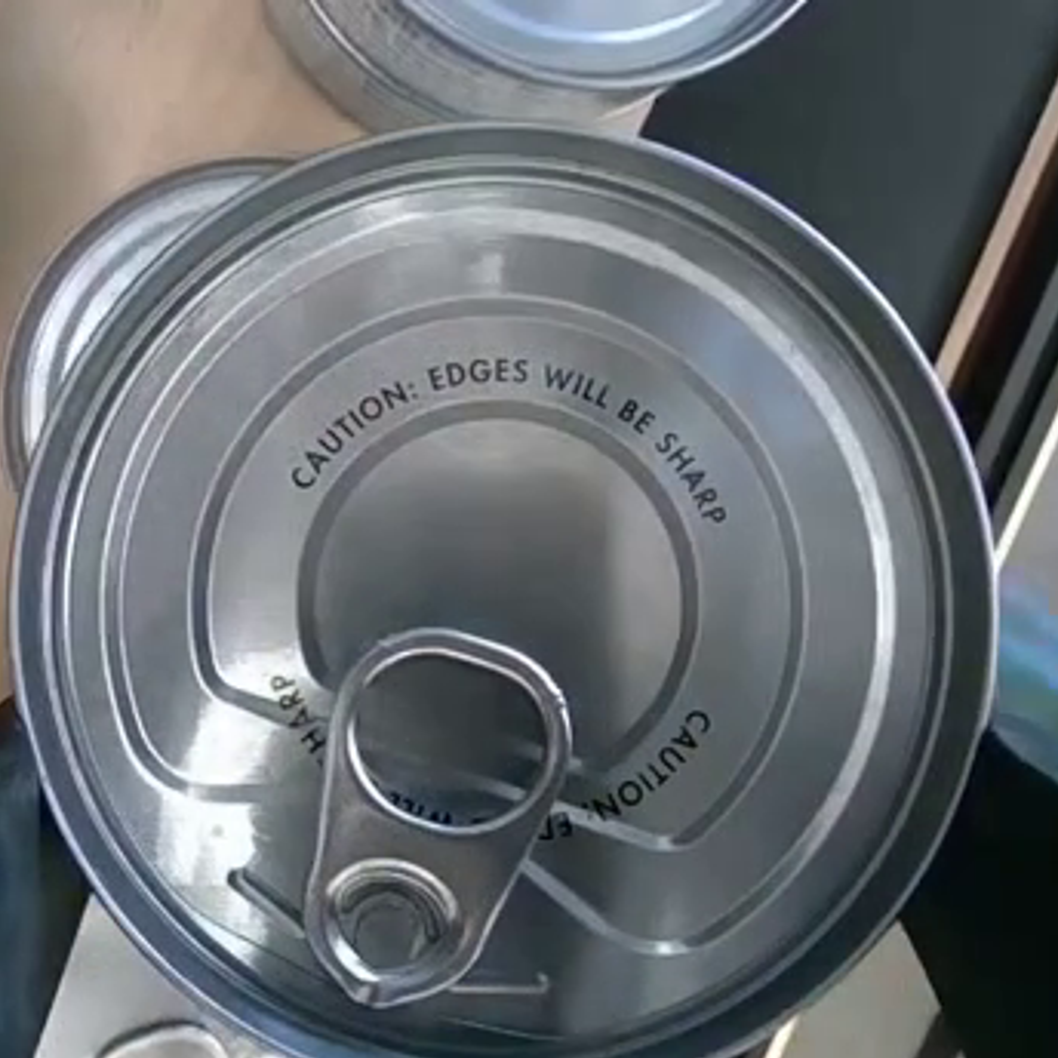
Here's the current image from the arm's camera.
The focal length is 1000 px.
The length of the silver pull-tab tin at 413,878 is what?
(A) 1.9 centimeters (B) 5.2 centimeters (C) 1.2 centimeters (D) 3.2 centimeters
D
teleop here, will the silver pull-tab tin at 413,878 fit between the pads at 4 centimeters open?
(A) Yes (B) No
A
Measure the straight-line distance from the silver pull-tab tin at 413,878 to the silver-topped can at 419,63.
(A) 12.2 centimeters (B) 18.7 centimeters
A
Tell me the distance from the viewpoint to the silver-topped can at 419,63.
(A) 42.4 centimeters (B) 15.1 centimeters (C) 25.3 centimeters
B
